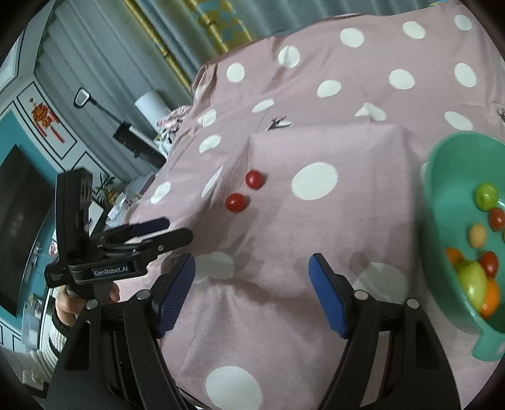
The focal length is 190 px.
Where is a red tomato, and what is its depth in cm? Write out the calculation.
Pixel: (235, 202)
Edge pixels: (225, 202), (246, 202)
Apparent size = 246 - 225 = 21 px
Real size ~ 3.2 cm
Depth = focal length * real size / apparent size = 190 * 3.2 / 21 = 29.0 cm
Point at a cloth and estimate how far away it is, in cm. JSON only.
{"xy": [355, 100], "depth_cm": 33.6}
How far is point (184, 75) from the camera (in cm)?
91.9
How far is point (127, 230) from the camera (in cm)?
21.2
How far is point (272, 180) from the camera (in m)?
0.308
